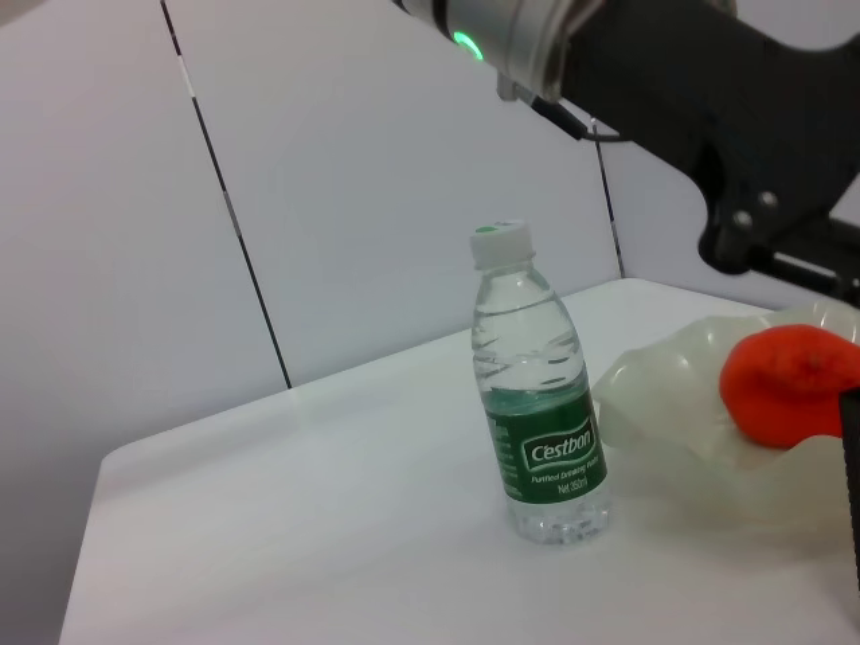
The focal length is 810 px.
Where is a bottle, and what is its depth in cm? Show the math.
Location: (538, 389)
Edges: (499, 225), (566, 543)
Apparent size = √((566 - 499)² + (543 - 225)²) = 325 px
Real size ≈ 18.0 cm
Depth = focal length × real size / apparent size = 810 × 18.0 / 325 = 44.9 cm
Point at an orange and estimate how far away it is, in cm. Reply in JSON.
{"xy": [793, 386], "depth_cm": 46.5}
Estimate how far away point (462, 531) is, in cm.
49.7
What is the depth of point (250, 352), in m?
0.862
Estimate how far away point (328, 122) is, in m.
0.835
